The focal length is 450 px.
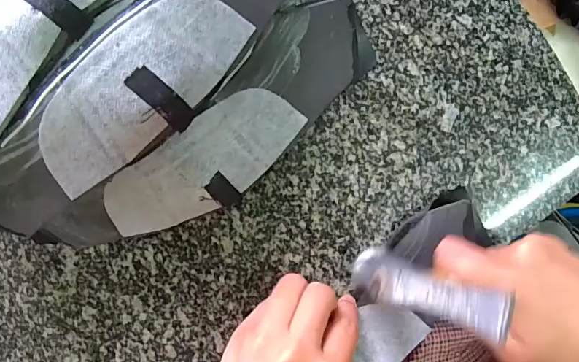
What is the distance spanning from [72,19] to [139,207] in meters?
0.130

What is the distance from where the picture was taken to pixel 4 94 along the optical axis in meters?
0.211

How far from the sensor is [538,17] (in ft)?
1.098

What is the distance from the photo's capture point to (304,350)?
22.4 centimetres

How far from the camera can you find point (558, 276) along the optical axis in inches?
8.54

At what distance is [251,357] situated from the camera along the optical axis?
0.233 m

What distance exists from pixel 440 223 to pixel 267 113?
0.456 feet

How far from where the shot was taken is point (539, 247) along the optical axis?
0.229m

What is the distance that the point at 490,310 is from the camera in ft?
0.570

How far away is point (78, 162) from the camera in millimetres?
234

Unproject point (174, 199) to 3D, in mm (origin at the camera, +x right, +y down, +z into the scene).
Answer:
(-71, 11, 274)

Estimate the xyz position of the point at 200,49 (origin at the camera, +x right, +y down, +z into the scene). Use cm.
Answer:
(-4.7, -7.4, 23.8)

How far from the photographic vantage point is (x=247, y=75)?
284 millimetres

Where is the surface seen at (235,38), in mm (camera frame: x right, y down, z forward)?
(-30, -86, 257)
